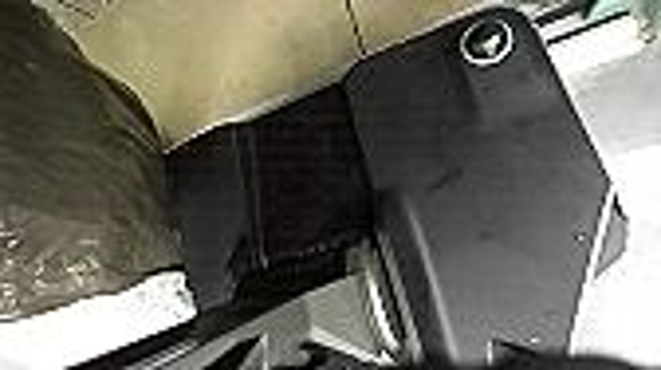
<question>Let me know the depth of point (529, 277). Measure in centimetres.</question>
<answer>~35.7 centimetres.</answer>
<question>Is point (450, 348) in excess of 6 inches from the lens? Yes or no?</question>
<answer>Yes.</answer>
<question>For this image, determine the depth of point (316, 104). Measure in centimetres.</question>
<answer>~53.7 centimetres.</answer>
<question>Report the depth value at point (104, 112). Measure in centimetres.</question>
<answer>~41.2 centimetres.</answer>
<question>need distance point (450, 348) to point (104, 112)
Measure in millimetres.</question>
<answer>~465 millimetres.</answer>
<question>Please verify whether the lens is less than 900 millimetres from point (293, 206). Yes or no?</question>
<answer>Yes.</answer>
